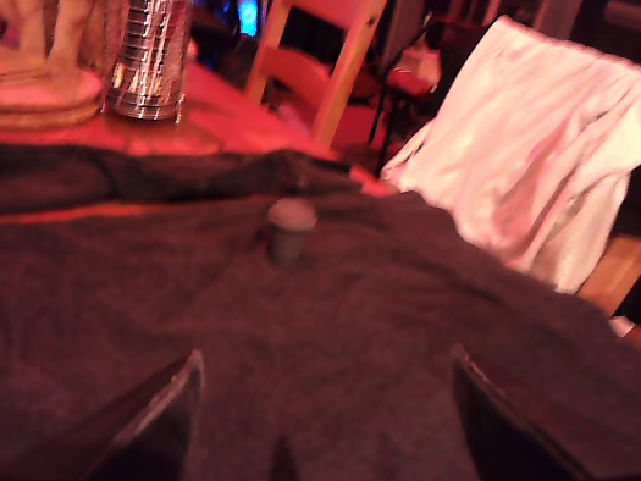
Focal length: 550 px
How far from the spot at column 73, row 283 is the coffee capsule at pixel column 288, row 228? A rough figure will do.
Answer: 6 in
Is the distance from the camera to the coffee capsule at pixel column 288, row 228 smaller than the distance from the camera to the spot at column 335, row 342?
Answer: no
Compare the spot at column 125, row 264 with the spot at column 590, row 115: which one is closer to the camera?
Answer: the spot at column 125, row 264
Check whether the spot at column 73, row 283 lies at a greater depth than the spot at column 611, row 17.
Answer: no
